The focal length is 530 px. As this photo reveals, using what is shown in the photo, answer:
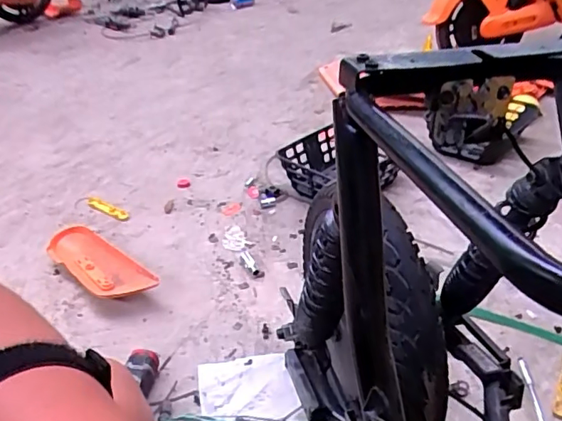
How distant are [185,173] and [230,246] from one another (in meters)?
0.318

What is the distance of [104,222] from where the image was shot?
49.82 inches

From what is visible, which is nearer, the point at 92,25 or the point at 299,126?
the point at 299,126

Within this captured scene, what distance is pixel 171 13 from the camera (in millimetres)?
1639

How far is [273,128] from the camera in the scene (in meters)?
1.561

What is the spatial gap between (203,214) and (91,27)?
108.8 cm

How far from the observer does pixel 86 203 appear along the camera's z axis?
1288 millimetres

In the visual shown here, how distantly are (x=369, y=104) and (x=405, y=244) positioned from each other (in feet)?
0.904

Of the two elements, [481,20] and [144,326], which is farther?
[481,20]

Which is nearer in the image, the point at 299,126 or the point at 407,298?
the point at 407,298

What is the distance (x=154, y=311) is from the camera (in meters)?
1.057

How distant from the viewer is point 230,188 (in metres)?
1.380

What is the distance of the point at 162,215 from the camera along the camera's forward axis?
1268mm

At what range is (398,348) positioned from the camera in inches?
22.34

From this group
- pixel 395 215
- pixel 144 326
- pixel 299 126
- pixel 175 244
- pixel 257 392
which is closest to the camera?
pixel 395 215

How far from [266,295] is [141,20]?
1109mm

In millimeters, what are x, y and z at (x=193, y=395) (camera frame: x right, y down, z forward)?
(-148, 311, 900)

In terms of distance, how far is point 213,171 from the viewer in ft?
4.699

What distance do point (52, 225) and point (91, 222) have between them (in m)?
0.087

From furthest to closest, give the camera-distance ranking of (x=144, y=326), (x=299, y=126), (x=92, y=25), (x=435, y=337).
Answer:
(x=92, y=25) → (x=299, y=126) → (x=144, y=326) → (x=435, y=337)

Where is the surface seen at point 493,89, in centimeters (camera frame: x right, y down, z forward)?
(17.0, -9.7, 42.7)

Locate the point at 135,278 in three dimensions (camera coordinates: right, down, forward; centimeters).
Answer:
(-29.5, 13.8, 108.2)

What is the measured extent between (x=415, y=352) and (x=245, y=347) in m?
0.478
